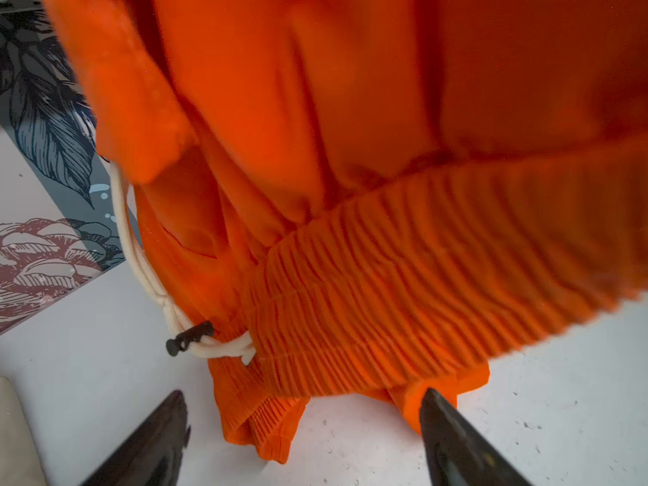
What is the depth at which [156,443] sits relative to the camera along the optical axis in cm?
7.3

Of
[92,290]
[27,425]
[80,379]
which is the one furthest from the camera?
[92,290]

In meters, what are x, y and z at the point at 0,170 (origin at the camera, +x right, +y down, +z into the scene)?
(-0.434, -0.090, 0.349)

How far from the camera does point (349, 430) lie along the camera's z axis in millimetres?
268

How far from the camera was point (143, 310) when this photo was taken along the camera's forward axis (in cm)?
38.2

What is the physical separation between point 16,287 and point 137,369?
0.266m

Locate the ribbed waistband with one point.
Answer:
[403, 275]

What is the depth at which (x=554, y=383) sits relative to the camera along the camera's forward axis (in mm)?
293

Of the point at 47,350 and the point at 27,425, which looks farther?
the point at 47,350

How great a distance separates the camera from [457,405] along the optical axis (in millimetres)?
282

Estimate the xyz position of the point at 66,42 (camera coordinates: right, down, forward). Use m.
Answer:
(-0.067, -0.049, 0.069)

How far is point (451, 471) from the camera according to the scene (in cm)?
8.2

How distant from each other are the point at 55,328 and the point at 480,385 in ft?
1.707

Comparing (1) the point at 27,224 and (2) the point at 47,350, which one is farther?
(1) the point at 27,224

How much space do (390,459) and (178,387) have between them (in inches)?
8.64

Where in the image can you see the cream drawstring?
(140,261)

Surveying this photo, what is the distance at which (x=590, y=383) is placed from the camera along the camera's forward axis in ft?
0.960

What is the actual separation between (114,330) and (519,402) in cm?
46.1

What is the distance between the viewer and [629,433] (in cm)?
26.2
